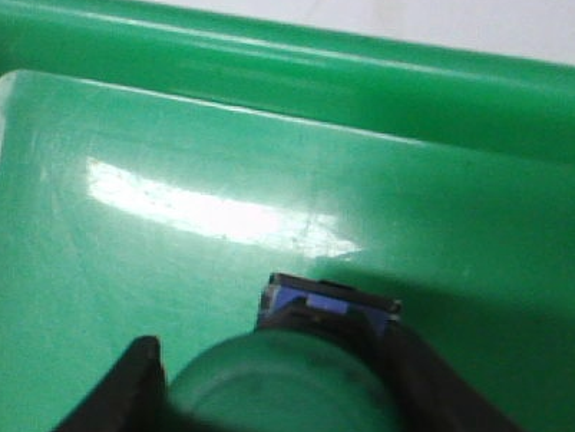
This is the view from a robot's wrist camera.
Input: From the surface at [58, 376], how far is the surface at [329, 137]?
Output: Close to 0.107 m.
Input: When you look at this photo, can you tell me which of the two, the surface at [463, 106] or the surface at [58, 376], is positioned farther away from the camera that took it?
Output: The surface at [58, 376] is the farther one.
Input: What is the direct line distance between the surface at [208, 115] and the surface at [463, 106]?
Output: About 0.073 m.
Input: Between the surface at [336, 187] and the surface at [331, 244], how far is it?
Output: They're about 0.016 m apart.
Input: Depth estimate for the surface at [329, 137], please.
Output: It's roughly 0.198 m from the lens.
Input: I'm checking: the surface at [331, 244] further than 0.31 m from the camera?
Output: No
